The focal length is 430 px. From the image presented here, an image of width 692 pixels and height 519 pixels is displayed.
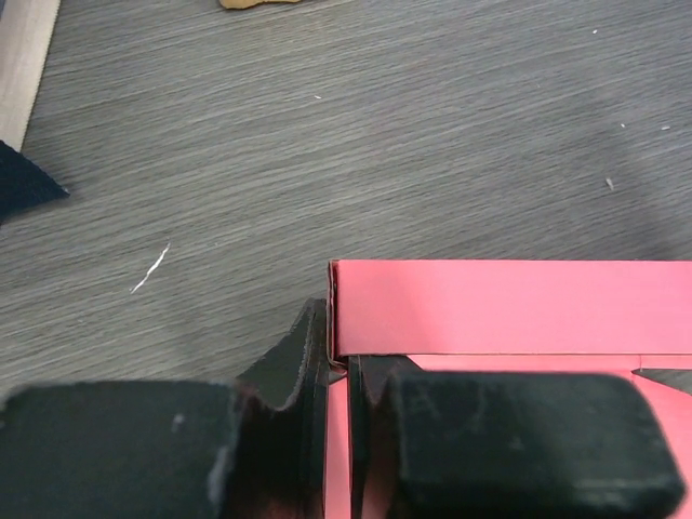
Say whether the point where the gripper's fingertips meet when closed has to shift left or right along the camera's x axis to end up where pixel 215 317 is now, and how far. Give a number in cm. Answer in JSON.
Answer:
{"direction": "left", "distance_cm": 5.2}

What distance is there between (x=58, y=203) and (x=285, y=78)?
4.78 inches

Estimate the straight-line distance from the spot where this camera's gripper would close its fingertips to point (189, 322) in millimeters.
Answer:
69

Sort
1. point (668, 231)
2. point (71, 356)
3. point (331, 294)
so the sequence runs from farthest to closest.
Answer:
point (668, 231)
point (71, 356)
point (331, 294)

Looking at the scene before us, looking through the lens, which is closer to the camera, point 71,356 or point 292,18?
point 71,356

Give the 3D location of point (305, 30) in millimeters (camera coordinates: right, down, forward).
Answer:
(-22, -121, 220)

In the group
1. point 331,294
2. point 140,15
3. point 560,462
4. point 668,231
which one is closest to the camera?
point 560,462

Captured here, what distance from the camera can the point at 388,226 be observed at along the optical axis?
0.19 meters

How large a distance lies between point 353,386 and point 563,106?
198mm

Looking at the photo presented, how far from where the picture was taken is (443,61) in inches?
8.56

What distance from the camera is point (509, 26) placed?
225 millimetres

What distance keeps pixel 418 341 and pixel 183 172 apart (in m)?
0.15

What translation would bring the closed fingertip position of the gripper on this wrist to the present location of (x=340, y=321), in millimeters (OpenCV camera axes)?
(2, -5, -54)

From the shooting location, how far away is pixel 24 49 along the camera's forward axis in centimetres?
20.2

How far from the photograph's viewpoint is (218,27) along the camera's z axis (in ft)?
0.72

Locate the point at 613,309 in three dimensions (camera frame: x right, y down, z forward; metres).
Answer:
(0.061, 0.011, 0.096)

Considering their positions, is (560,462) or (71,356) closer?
(560,462)

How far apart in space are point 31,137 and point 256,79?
11.0 cm

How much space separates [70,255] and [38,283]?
0.02 metres

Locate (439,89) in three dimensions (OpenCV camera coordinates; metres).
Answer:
(0.047, -0.087, 0.212)

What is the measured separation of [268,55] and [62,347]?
16.6 centimetres

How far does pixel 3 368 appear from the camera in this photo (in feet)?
0.56

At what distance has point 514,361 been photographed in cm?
9.7

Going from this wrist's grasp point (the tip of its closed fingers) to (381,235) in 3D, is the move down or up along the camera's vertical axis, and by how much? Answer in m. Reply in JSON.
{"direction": "up", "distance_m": 0.030}

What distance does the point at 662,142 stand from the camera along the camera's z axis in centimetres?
20.7

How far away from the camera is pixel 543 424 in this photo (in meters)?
0.03
